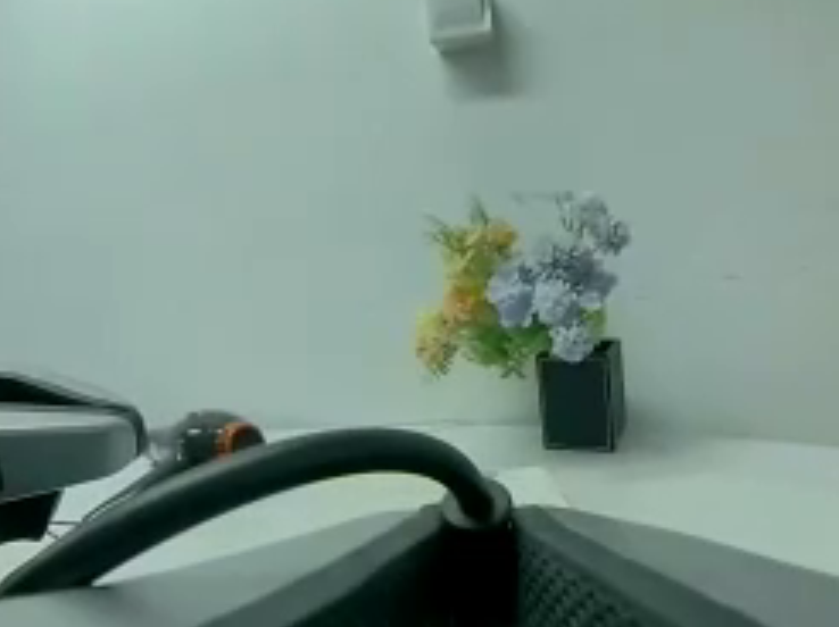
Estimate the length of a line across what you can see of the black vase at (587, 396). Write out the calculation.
True size ≈ 9.8 cm
Endpoints: (539, 400), (620, 394)
Size in pixels = √((620 − 539)² + (400 − 394)²) = 81 px
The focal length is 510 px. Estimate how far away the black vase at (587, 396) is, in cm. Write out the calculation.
Depth = focal length × true size / size in pixels = 510 × 9.8 / 81 = 61.7 cm
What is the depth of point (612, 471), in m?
0.54
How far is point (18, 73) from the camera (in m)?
0.90
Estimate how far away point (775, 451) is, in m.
0.52
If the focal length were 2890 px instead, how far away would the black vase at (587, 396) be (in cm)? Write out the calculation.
Depth = focal length × true size / size in pixels = 2890 × 9.8 / 81 = 349.7 cm
